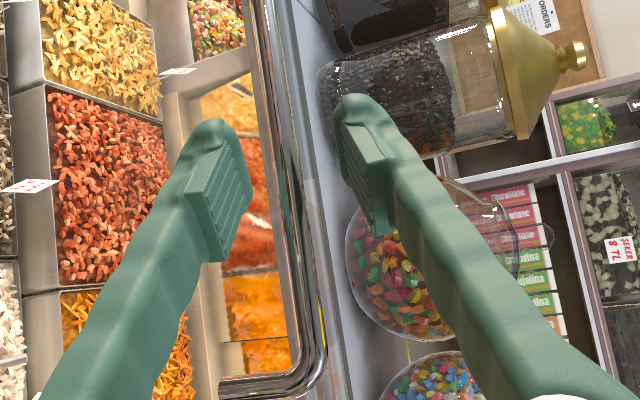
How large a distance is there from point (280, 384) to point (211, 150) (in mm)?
81

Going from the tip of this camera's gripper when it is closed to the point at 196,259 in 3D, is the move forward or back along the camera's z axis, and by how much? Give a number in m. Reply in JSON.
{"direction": "back", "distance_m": 0.034}

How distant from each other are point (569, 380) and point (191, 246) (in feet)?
0.32

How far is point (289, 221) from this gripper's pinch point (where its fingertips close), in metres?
0.02

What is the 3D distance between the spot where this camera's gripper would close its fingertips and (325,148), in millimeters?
655

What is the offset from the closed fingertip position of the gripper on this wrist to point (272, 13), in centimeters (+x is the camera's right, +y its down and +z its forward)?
(-0.8, -5.3, 1.5)

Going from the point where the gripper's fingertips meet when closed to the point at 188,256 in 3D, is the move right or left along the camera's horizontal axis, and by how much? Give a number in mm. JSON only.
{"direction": "left", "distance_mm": 25}

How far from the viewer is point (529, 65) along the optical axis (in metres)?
0.73

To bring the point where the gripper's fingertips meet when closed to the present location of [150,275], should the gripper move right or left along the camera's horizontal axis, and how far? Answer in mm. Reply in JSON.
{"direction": "left", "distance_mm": 29}

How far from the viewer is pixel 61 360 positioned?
97 mm

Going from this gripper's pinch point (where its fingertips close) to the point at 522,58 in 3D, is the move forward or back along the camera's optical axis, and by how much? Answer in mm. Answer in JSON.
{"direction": "forward", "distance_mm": 547}

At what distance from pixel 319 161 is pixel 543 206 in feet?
4.29

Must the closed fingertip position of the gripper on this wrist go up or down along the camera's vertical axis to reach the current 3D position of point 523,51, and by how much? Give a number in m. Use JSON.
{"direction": "up", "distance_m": 0.193}

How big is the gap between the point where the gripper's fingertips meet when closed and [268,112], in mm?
20

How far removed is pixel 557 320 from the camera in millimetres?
1535

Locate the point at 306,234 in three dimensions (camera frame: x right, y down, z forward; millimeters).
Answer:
(-5, 12, 178)

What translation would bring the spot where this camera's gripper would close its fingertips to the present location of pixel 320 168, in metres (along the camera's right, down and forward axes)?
(0.011, -0.032, 0.611)

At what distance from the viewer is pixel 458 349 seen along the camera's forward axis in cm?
189.0

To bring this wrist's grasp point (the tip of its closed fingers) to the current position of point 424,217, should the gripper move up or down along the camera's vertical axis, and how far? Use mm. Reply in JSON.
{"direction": "down", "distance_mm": 21}

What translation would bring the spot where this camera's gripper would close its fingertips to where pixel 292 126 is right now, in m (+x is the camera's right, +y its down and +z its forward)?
(0.000, -0.010, 0.009)
